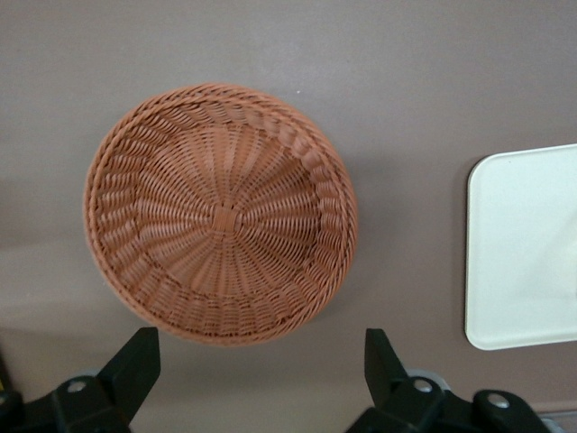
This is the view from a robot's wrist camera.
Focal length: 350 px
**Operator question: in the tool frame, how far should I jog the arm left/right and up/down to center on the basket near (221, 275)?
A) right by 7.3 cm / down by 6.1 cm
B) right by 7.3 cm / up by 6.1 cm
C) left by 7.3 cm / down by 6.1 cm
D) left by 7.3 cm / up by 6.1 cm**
C) left by 7.3 cm / down by 6.1 cm

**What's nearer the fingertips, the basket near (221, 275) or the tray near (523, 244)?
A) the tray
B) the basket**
B) the basket

